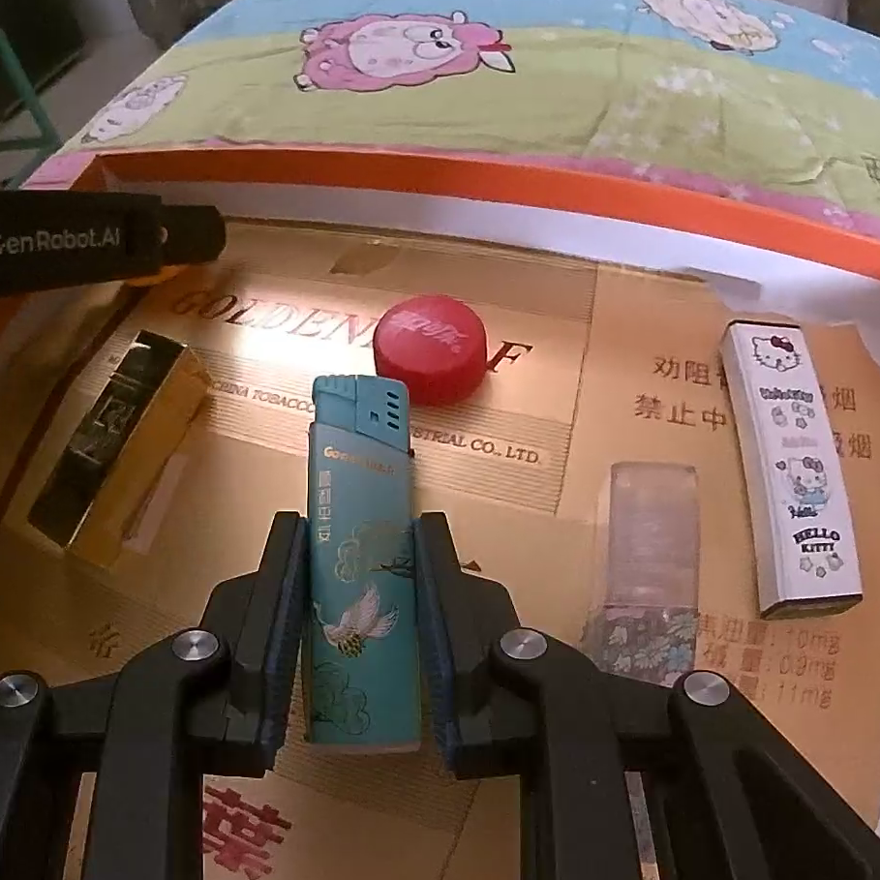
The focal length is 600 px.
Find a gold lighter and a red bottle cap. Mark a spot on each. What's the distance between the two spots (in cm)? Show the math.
Gold lighter: at (120, 449), depth ~ 13.6 cm
Red bottle cap: at (432, 348), depth ~ 15.0 cm
Gap in the image plane ~ 8.0 cm
Depth gap = 15.0 - 13.6 = 1.4 cm
Distance = sqrt(gap in the image plane**2 + depth gap**2) = sqrt(8.0**2 + 1.4**2) = 8.1 cm
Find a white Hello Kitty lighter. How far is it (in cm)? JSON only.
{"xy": [793, 469], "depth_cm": 11.2}
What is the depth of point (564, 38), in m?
0.270
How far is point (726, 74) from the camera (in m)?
0.236
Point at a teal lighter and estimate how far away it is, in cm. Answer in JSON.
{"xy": [359, 556], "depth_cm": 11.7}
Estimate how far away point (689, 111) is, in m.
0.218
